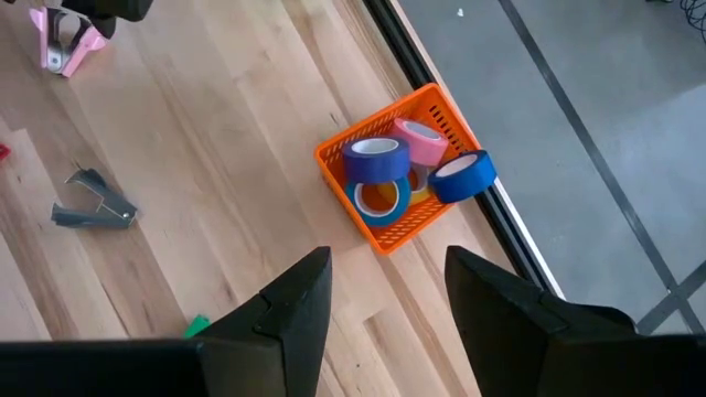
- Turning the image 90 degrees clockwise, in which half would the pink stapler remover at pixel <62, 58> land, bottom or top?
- Top.
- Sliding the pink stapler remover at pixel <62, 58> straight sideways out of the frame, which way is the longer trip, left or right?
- Right.
